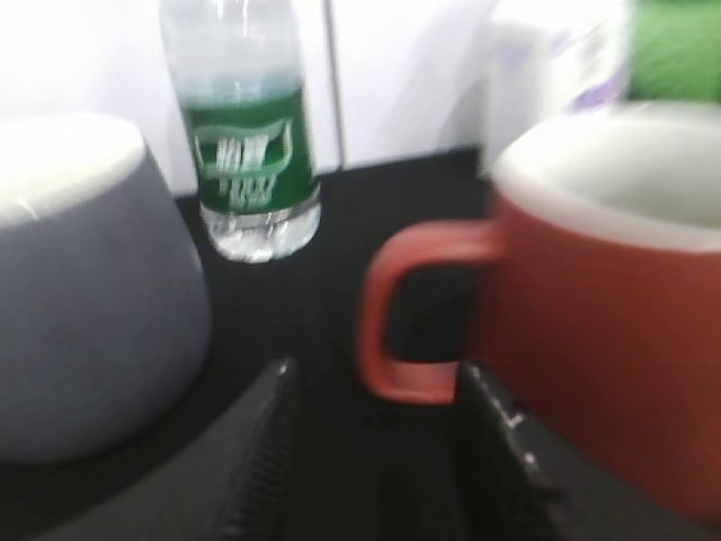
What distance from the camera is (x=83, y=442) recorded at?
0.526 feet

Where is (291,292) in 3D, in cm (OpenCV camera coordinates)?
(-3.0, 1.7, 23.5)

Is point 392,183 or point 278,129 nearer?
point 278,129

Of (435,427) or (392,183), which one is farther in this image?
(392,183)

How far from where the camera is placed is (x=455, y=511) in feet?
0.479

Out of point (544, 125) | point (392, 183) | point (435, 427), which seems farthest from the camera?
point (392, 183)

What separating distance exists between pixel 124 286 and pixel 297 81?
12.3cm

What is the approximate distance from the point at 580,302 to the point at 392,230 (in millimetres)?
164

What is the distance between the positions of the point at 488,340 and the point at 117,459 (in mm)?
116

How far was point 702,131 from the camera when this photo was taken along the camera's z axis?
0.508 ft

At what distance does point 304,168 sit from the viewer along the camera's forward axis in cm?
25.2

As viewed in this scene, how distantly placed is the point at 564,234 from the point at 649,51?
0.219m

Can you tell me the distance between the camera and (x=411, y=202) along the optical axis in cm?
29.9

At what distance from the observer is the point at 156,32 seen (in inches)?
11.22

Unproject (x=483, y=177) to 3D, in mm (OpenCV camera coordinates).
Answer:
(71, -43, 321)

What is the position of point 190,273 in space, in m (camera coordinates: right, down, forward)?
(-0.055, 0.007, 0.181)

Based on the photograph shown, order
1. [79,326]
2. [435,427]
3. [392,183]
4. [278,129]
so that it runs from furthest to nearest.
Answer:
[392,183]
[278,129]
[435,427]
[79,326]

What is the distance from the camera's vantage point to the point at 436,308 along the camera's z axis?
0.715 ft

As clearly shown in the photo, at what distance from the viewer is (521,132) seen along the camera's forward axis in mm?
286

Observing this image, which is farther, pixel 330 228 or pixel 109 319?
pixel 330 228

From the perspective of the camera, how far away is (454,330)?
205 mm

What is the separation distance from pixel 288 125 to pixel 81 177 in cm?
10.2

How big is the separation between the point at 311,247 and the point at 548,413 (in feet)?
0.515
